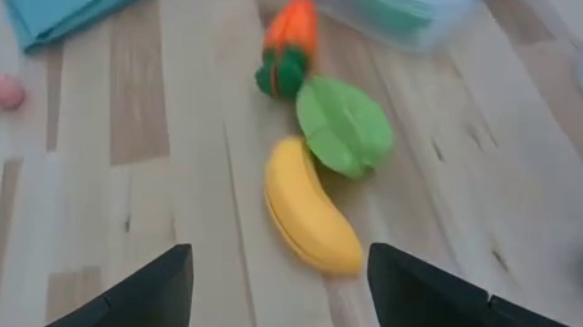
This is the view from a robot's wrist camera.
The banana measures 3cm across.
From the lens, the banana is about 23cm away.
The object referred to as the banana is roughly 8cm long.
